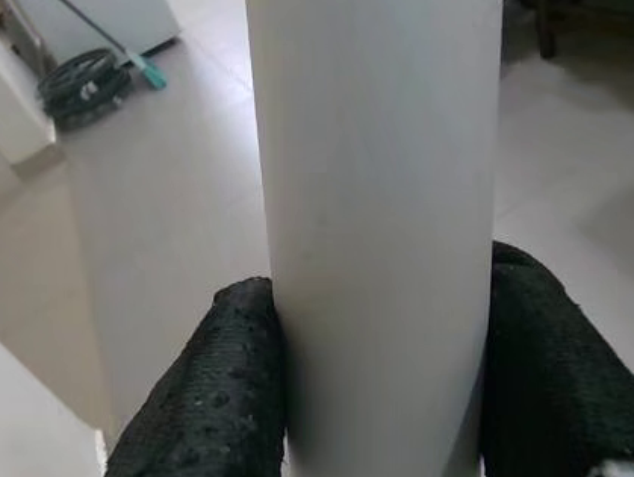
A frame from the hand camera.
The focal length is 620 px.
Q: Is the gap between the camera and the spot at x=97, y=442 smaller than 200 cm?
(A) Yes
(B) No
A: A
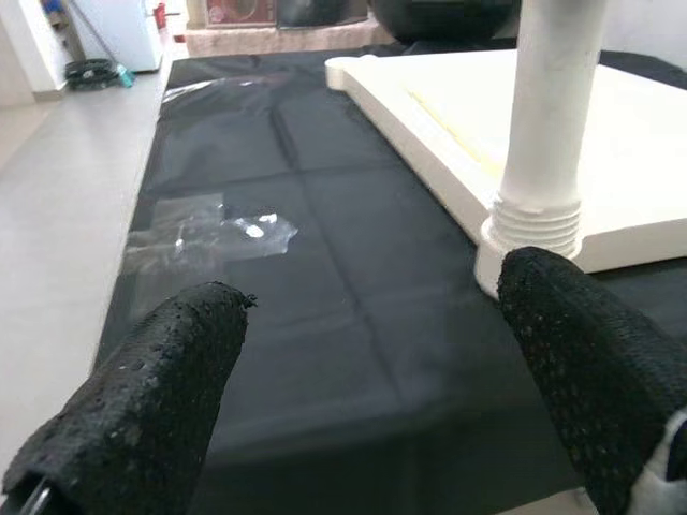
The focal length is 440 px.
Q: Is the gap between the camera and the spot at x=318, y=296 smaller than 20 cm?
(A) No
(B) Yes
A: A
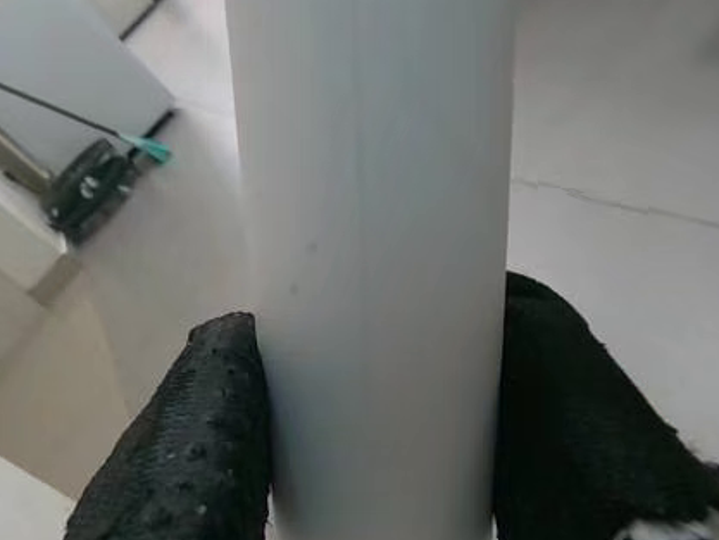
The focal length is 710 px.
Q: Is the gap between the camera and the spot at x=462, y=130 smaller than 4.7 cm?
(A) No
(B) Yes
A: A
